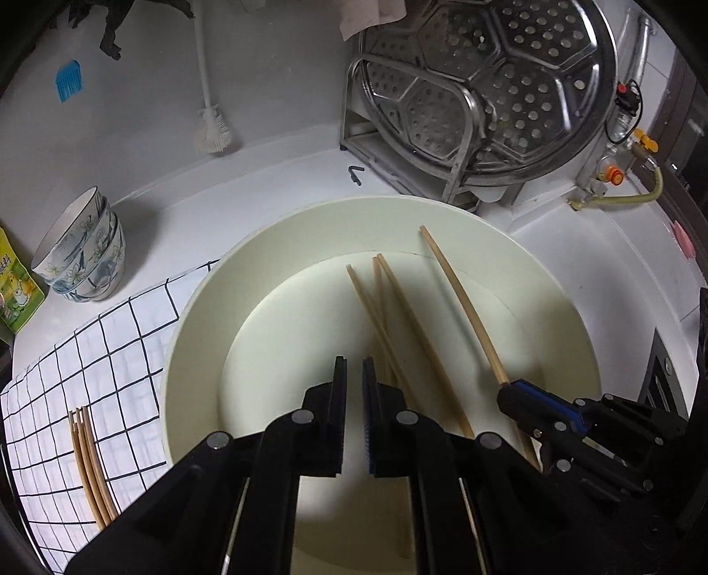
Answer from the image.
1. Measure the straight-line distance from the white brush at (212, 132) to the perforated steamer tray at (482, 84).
307 mm.
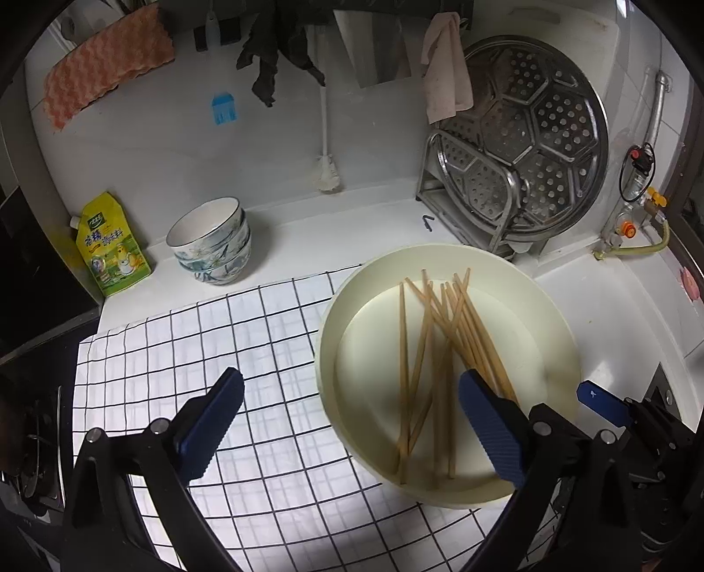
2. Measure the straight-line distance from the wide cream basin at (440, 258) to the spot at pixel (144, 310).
463 mm.
